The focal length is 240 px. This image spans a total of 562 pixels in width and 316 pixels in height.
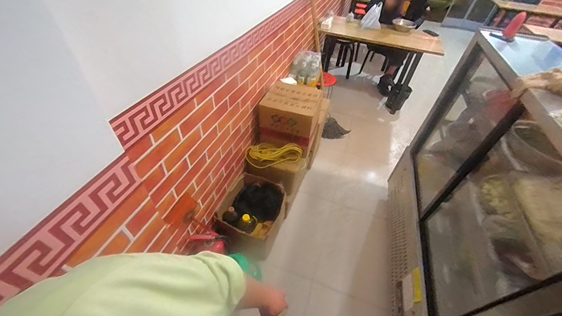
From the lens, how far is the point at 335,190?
1.821 metres

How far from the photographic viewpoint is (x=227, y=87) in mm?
1045

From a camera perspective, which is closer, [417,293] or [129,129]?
[129,129]

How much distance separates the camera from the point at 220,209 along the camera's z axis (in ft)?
4.411

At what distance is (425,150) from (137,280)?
1.617 metres

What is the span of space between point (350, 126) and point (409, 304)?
1.633 meters

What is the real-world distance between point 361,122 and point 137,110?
229.4cm

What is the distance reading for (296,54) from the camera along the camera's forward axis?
1.863 meters

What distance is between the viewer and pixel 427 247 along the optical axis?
130.8cm

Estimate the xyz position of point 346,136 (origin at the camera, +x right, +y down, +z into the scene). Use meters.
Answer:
(0.627, -0.201, 2.292)

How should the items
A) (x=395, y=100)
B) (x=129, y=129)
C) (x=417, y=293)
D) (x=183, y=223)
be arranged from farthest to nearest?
(x=395, y=100)
(x=417, y=293)
(x=183, y=223)
(x=129, y=129)

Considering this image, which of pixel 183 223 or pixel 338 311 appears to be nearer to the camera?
pixel 183 223

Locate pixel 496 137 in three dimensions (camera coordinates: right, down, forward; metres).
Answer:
(0.736, -0.068, 0.822)

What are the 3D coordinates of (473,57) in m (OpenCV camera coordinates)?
(0.870, -0.454, 1.088)

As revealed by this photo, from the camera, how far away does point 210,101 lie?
0.949 m

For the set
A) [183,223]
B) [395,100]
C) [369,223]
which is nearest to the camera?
[183,223]

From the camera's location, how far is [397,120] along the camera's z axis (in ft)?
8.549

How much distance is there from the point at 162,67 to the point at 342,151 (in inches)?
68.23

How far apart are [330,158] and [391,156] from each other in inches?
22.14

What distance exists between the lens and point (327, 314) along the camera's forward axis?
1231 millimetres

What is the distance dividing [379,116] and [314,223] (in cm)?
162.2

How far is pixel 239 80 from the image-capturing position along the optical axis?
1118 mm

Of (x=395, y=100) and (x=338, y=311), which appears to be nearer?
(x=338, y=311)
